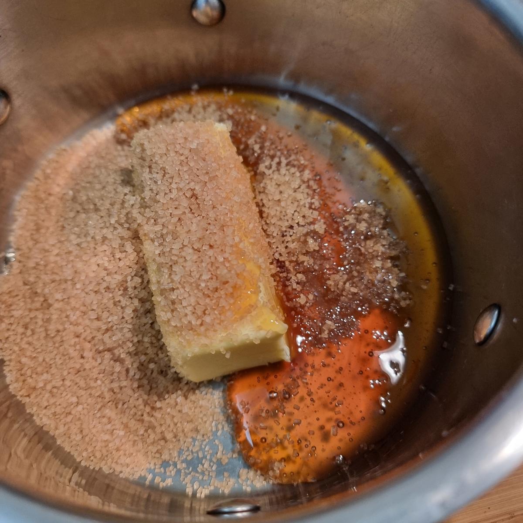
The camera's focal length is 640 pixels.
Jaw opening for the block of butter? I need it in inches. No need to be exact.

2 inches

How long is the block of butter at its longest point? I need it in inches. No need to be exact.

4 inches

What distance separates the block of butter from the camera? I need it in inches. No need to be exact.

10 inches

